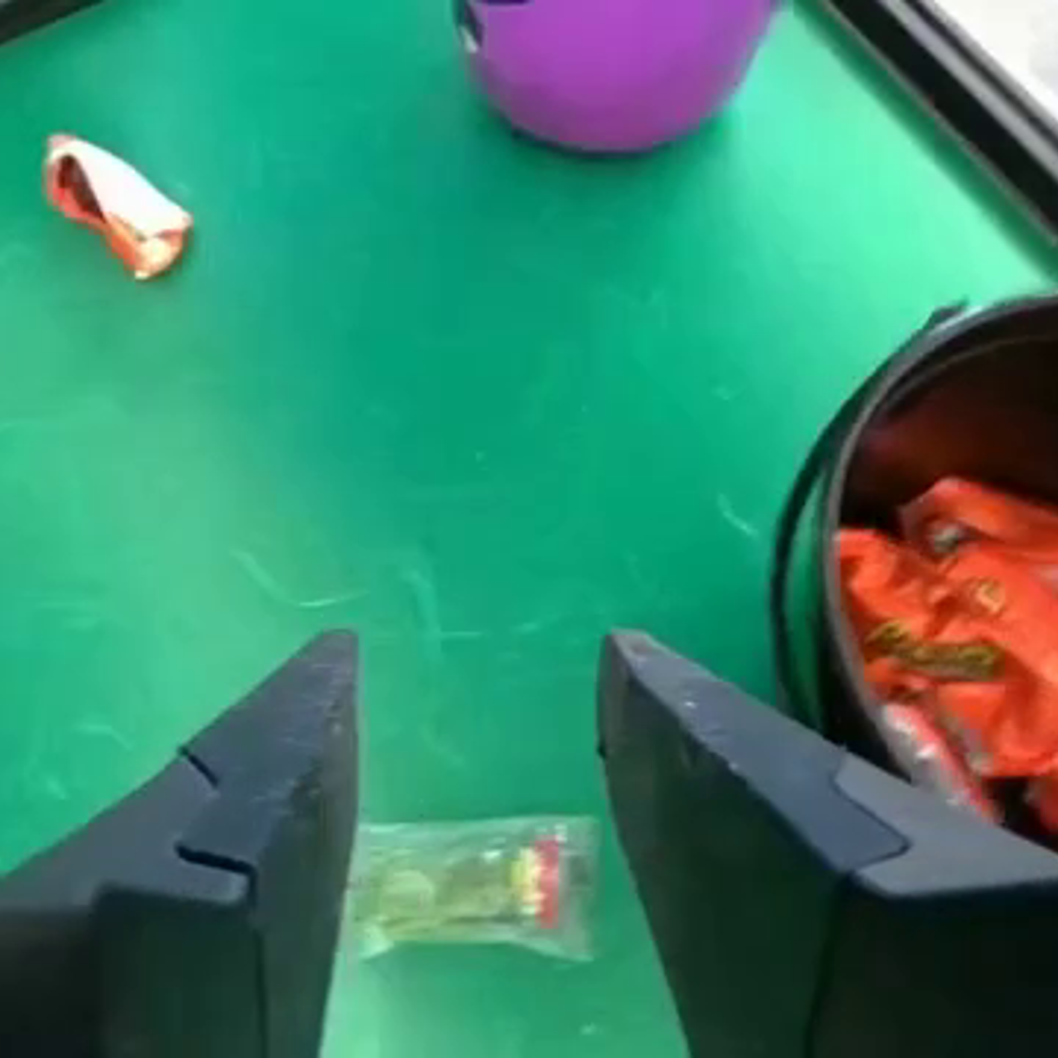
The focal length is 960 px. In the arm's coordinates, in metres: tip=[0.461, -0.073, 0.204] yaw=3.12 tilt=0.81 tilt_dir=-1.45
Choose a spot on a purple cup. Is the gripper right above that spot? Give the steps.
Purple cup: at (609, 74)
Where the gripper would land: (545, 865)
Offset right in the image ≈ 0.038 m
Offset up in the image ≈ 0.252 m
Image right, in the arm's axes = (cos(yaw), sin(yaw)) = (cos(3.12), sin(3.12)) = (-1.000, 0.022)
Image up, in the arm's axes = (-sin(yaw), cos(yaw)) = (-0.022, -1.000)
Move = offset right * image right + offset up * image up = 0.038 * (-1.000, 0.022) + 0.252 * (-0.022, -1.000) = (-0.044, -0.251) m
Target = tip + move = (0.461, -0.073) + (-0.044, -0.251) = (0.417, -0.324) m
Distance to move = sqrt((-0.044)^2 + (-0.251)^2) = 0.255 m
Lined up (within 0.02 m)? 0.255 >= 0.02, so no
